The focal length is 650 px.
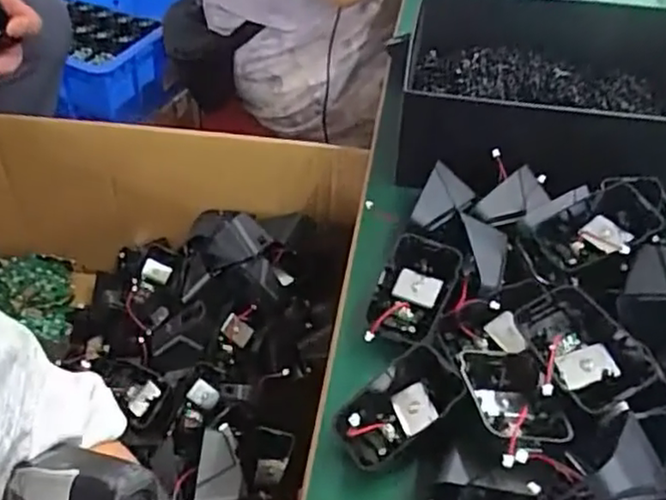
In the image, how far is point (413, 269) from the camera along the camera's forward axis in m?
0.419

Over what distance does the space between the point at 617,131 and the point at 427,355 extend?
22.2 centimetres

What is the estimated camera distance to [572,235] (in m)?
0.428

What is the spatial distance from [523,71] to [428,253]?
249mm

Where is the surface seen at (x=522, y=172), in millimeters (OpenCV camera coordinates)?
(134, -55, 459)

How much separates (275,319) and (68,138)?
0.997 feet

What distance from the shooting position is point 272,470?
1.650 ft

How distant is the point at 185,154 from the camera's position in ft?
2.311

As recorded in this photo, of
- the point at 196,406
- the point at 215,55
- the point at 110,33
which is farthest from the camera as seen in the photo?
the point at 110,33

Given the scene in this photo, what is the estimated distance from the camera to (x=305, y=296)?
68.6cm

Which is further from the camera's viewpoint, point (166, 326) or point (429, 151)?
point (166, 326)

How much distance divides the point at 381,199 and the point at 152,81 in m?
0.696

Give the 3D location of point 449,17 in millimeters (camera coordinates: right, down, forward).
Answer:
(109, -217, 608)

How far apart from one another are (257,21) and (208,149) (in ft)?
0.936

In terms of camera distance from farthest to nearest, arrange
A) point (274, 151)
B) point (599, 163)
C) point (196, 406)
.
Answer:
point (274, 151) > point (196, 406) > point (599, 163)

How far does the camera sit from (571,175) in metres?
0.467

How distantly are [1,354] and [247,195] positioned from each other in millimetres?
524

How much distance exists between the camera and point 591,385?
0.335 metres

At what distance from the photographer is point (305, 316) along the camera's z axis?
2.182ft

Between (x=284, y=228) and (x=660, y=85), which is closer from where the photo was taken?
(x=660, y=85)

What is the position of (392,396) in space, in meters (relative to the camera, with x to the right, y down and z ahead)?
(0.033, 0.081, 0.361)

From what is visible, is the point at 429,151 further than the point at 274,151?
No

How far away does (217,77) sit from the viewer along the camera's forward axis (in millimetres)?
1019
